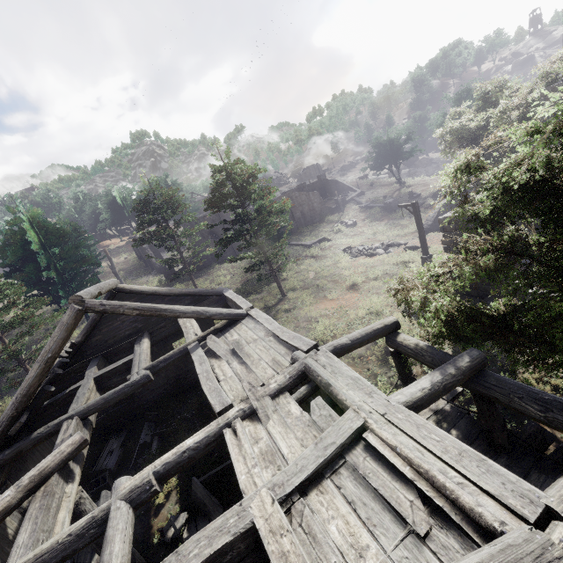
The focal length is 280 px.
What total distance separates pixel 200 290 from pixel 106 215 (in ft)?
209

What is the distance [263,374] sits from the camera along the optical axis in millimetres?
7039

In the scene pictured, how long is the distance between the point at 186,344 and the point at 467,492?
8.97 metres

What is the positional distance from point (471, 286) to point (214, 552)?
52.5ft

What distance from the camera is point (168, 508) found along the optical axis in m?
9.58

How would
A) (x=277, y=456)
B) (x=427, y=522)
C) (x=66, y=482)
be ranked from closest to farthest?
(x=427, y=522) < (x=277, y=456) < (x=66, y=482)

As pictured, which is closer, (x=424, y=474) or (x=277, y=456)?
(x=424, y=474)

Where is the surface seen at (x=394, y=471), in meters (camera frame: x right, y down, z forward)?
(1.60, 2.68, 3.98)

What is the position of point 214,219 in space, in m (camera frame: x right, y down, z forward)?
(-8.78, -8.09, 36.72)

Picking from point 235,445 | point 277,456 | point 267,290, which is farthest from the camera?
point 267,290

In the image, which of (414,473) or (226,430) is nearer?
(414,473)

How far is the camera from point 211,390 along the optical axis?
7.07 meters

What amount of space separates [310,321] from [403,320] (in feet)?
16.9

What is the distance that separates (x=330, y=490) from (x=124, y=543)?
3.35 meters

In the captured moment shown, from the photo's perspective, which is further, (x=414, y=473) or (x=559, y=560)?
(x=414, y=473)

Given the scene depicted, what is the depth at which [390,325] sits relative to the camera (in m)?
7.58

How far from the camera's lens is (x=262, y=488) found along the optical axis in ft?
14.3

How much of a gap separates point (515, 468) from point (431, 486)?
398 cm

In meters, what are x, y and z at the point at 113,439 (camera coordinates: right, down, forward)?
(-7.72, 7.24, 12.90)

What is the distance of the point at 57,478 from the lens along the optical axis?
21.2 feet

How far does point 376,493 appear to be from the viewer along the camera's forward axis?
3.87m

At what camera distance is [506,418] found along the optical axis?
9117 millimetres

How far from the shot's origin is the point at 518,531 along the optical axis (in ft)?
8.93
